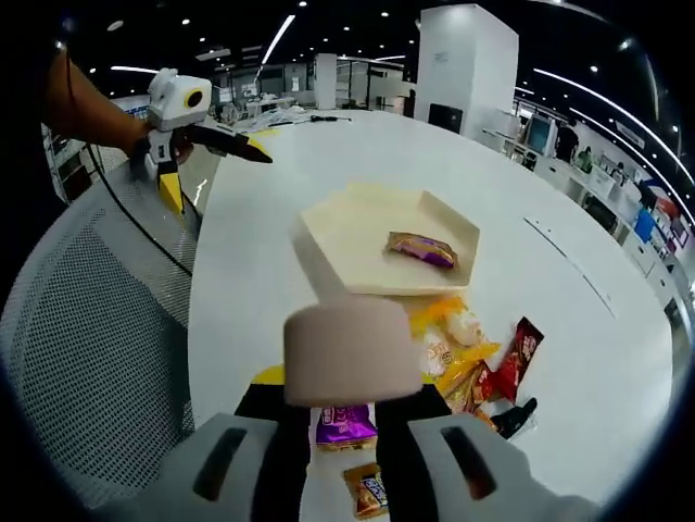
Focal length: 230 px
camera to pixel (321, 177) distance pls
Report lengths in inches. Maybe 16.9 inches.
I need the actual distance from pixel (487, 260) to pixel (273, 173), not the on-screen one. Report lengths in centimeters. My estimate is 43.3 centimeters.
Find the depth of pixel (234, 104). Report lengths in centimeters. I'd estimate 469.4 centimeters.
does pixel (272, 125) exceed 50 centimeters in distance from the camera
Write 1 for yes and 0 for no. 1
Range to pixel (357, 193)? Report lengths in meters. 0.327 meters from the camera.
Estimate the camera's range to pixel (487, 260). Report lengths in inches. About 10.4 inches.
